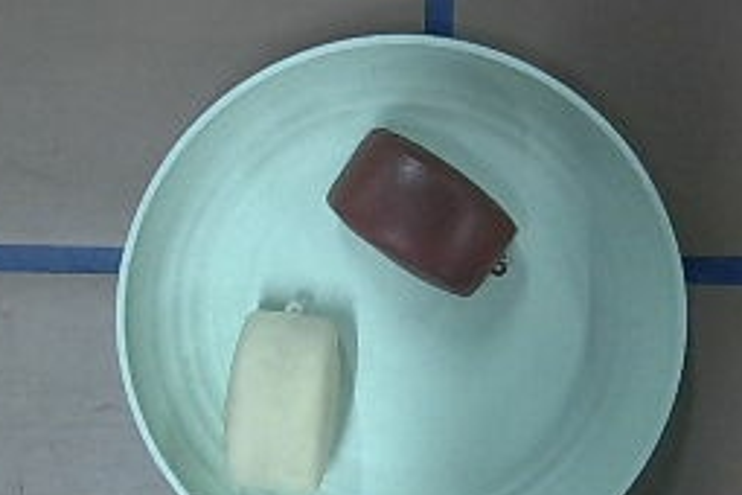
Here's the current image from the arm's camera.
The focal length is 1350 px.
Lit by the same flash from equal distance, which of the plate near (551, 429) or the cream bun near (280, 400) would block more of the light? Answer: The plate
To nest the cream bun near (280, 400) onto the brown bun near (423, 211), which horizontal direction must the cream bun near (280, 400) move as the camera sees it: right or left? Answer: Right
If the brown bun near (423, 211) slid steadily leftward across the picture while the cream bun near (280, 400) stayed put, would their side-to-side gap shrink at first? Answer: Yes
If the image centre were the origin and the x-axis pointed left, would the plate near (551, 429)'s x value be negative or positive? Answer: Negative
